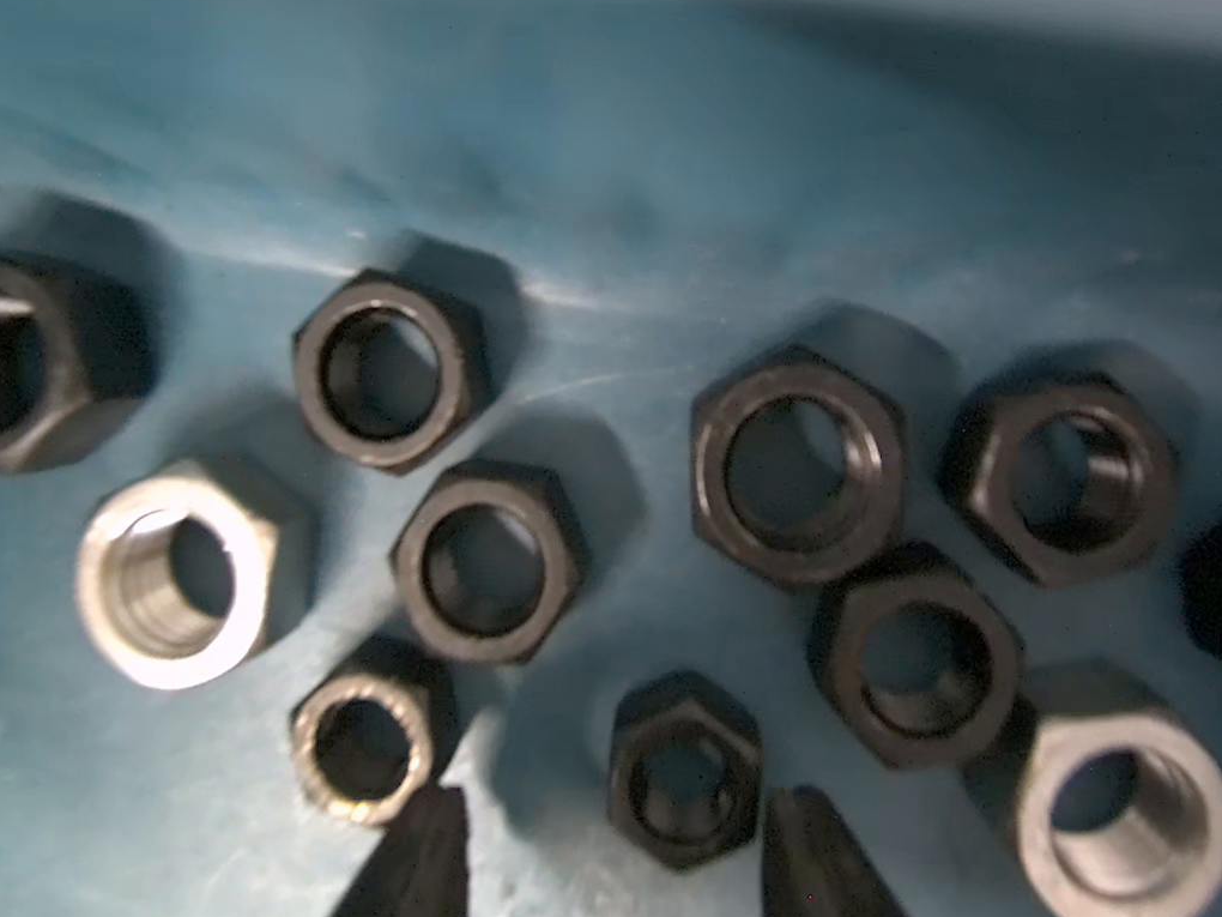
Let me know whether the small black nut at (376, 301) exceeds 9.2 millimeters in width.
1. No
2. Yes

2. Yes

